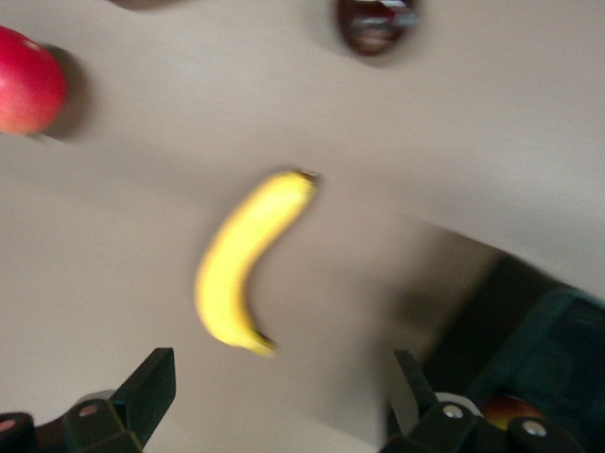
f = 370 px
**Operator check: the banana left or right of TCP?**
Left.

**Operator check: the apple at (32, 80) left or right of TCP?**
Left.

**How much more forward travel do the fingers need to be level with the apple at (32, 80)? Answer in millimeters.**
126 millimeters.

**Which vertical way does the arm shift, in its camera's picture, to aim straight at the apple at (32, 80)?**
Up.

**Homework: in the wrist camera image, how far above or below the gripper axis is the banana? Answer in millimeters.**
Up 56 millimeters.

